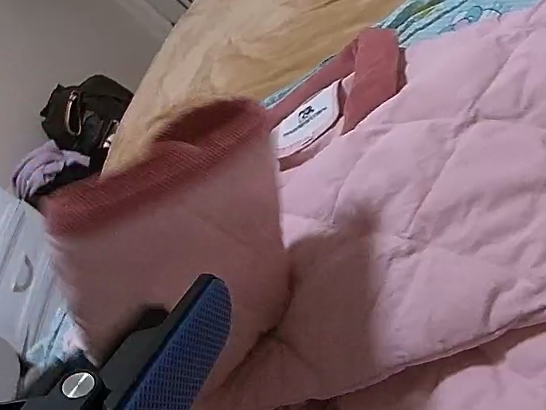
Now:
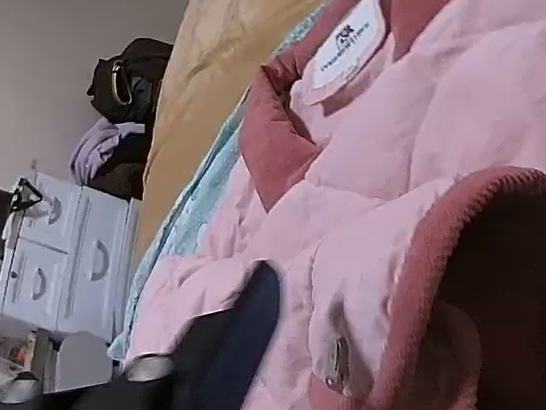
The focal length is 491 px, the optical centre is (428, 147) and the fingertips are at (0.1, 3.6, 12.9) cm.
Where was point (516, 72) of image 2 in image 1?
[412, 146]
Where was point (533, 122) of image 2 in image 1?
[414, 174]
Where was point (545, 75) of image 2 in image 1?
[428, 148]
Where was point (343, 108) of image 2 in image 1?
[296, 166]
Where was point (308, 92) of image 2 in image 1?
[270, 150]
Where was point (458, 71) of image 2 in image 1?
[380, 144]
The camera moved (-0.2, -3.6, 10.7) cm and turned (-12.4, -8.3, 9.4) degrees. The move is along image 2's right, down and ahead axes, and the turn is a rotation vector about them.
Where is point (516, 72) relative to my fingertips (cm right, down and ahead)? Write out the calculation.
Same point in image 1: (412, 146)
Lens distortion: small
Without the rotation = (412, 146) rotated by (12.4, 8.3, -9.4) degrees = (475, 35)
Disparity in x = 475 - 516 = -41 px
Pixels from centre = 475 - 428 = 47 px
Depth = (focal length * move right - pixels from centre * move ahead) / disparity = (491 * (-0.2) - 47 * 10.7) / (-41) = (-98.2 - 502.9) / (-41) = -601.1 / (-41) = 14.7 cm
Right of the camera = (x - centre x) * depth / focal length = (516 - 428) * 14.7 / 491 = 2.6 cm
Down from the camera = (y - centre y) * depth / focal length = (72 - 147) * 14.7 / 491 = -2.2 cm
From the fingertips = (right, down, depth) - fingertips = (2.6, -2.2, 14.7) - (0.1, 3.6, 12.9) = (2.5, -5.8, 1.8) cm
Would closing now pinch that exact spot? no
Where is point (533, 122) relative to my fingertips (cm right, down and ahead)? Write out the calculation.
Same point in image 1: (414, 174)
Lens distortion: small
Without the rotation = (414, 174) rotated by (12.4, 8.3, -9.4) degrees = (481, 63)
Disparity in y = 63 - 122 = -59 px
Pixels from centre = 63 - 147 = -84 px
Depth = (focal length * move down - pixels from centre * move ahead) / disparity = (491 * (-3.6) - (-84) * 10.7) / (-59) = (-1767.6 - (-898.8)) / (-59) = -868.8 / (-59) = 14.7 cm
Right of the camera = (x - centre x) * depth / focal length = (533 - 428) * 14.7 / 491 = 3.1 cm
Down from the camera = (y - centre y) * depth / focal length = (122 - 147) * 14.7 / 491 = -0.7 cm
From the fingertips = (right, down, depth) - fingertips = (3.1, -0.7, 14.7) - (0.1, 3.6, 12.9) = (3.0, -4.3, 1.8) cm
Would closing now pinch that exact spot? no
